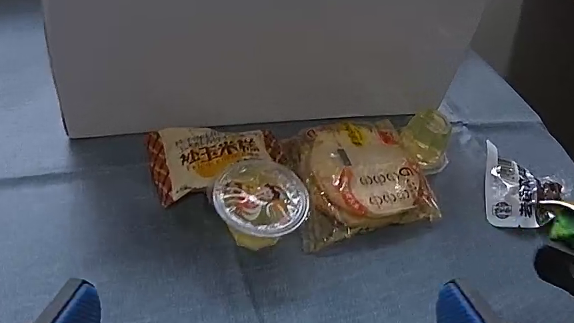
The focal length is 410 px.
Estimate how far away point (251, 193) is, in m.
0.20
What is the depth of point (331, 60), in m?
0.25
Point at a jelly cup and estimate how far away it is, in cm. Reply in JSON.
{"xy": [261, 203], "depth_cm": 19.8}
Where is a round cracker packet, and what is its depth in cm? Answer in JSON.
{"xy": [366, 185], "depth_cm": 23.4}
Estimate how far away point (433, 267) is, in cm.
22.3
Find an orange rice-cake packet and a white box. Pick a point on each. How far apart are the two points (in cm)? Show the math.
Orange rice-cake packet: at (206, 161), depth: about 22.4 cm
White box: at (259, 48), depth: about 23.3 cm
Gap across the image: about 7.2 cm
Depth gap = 23.3 - 22.4 = 0.9 cm
Total distance = sqrt(gap across the image^2 + depth gap^2) = sqrt(7.2^2 + 0.9^2) = 7.3 cm
